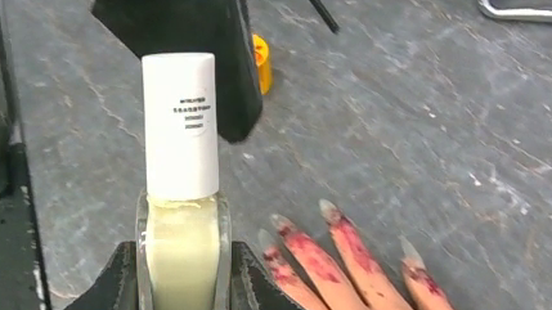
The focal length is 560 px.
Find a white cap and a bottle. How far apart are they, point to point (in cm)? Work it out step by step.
White cap: pixel (179, 72), depth ≈ 11.4 cm
Bottle: pixel (183, 219), depth ≈ 11.6 cm
Difference across the image ≈ 3.0 cm
Depth difference = 11.6 - 11.4 = 0.2 cm
Total distance = √(difference across the image² + depth difference²) = √(3.0² + 0.2²) = 3.0 cm
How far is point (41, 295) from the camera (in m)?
0.37
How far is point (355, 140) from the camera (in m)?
0.39
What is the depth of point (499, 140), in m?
0.37
